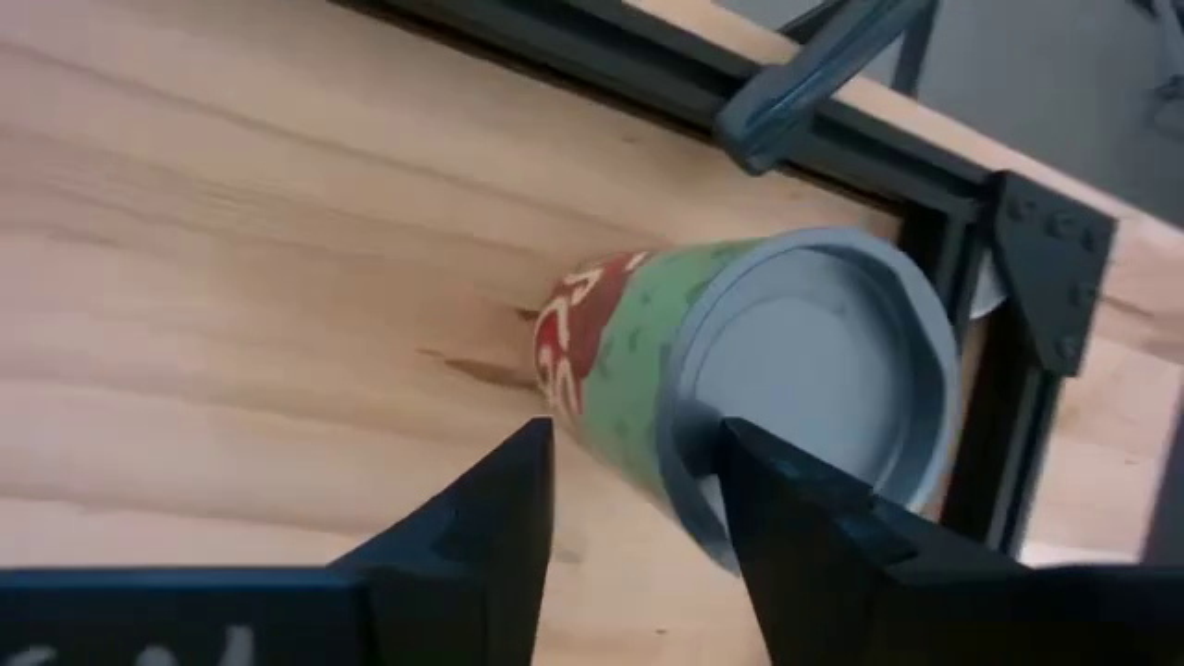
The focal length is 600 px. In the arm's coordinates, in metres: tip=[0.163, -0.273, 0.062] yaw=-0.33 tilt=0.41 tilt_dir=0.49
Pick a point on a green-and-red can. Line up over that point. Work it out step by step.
Green-and-red can: pixel (742, 378)
Where the gripper would land: (644, 439)
Gap right in the picture ≈ 0.017 m
Gap up in the picture ≈ 0.011 m
Picture right, in the arm's axes = (cos(yaw), sin(yaw)) = (cos(-0.33), sin(-0.33)) = (0.946, -0.324)
Picture up, in the arm's axes = (-sin(yaw), cos(yaw)) = (0.324, 0.946)
Move = gap right × picture right + gap up × picture up = 0.017 × (0.946, -0.324) + 0.011 × (0.324, 0.946) = (0.020, 0.005) m
Goal = tip + move = (0.163, -0.273) + (0.020, 0.005) = (0.183, -0.268) m
Distance to move = √(0.020² + 0.005²) = 0.021 m
Lined up before the move (within 0.02 m)? 0.021 ≥ 0.02, so no
